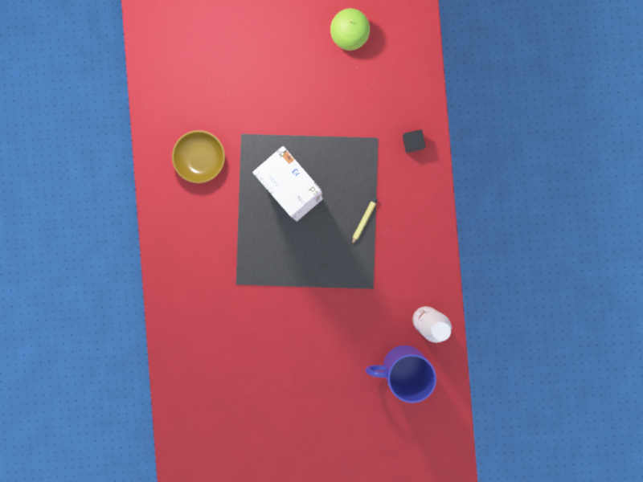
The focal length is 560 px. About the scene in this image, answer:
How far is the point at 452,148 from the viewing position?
171.6cm

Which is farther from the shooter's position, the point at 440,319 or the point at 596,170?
the point at 596,170

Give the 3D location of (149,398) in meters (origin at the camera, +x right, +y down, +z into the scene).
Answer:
(-0.526, 0.484, 1.721)

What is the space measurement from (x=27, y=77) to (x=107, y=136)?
30.8 centimetres

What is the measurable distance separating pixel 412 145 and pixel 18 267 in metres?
1.33

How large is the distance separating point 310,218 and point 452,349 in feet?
1.21

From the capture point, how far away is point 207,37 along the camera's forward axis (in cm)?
108.2

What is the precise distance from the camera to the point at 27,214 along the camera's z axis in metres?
1.73

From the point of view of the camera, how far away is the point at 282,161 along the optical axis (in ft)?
2.97

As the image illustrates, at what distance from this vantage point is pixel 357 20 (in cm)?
101.2

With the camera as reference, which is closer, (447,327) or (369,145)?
(447,327)

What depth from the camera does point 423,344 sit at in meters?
1.07

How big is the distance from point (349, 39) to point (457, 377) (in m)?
0.66

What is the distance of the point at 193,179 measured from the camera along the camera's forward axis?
1059mm

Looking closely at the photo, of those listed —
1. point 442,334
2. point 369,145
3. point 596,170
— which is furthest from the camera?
point 596,170

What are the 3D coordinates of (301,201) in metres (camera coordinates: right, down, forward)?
(-0.032, -0.064, 0.903)

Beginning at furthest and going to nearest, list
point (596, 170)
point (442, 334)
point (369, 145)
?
point (596, 170)
point (369, 145)
point (442, 334)

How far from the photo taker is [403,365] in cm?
106.5

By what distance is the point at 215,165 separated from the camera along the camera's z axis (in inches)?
42.23

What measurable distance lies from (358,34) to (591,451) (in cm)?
143.1

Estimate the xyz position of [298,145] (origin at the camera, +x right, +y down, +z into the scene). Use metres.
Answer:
(-0.044, -0.182, 1.074)

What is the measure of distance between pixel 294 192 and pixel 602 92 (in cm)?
126.4
